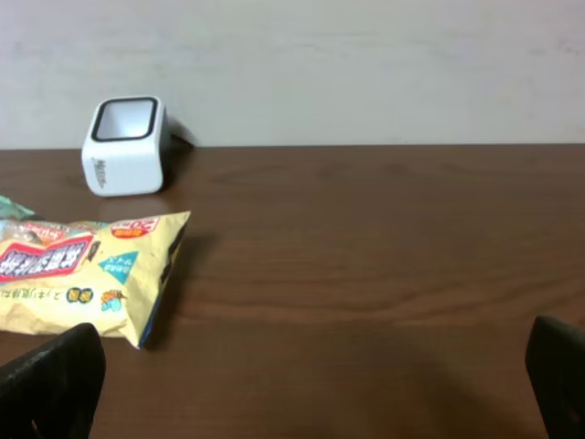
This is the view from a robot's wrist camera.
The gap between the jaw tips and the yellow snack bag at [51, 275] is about 29 centimetres.
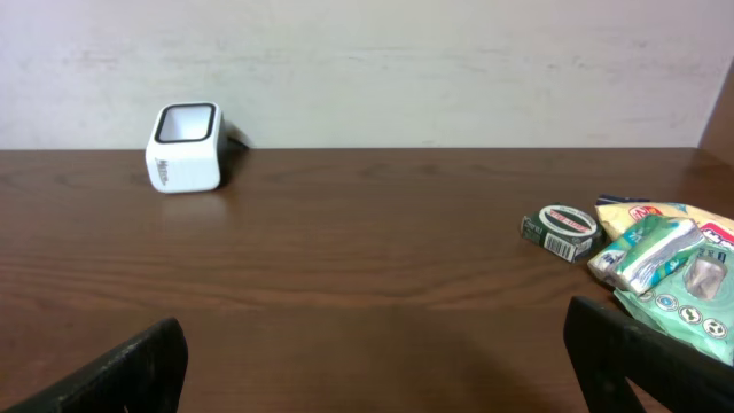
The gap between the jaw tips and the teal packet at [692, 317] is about 30 centimetres.
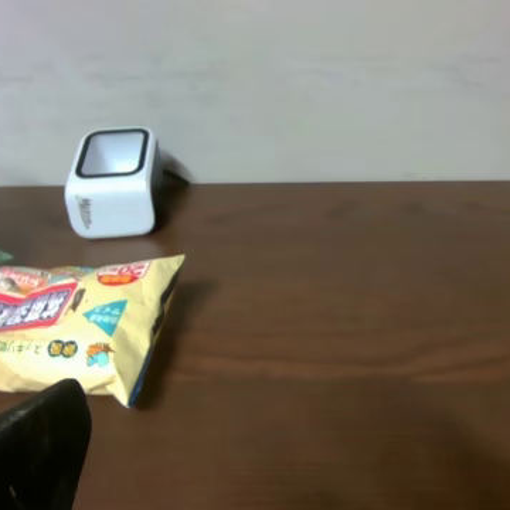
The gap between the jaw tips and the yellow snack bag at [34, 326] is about 29 centimetres.
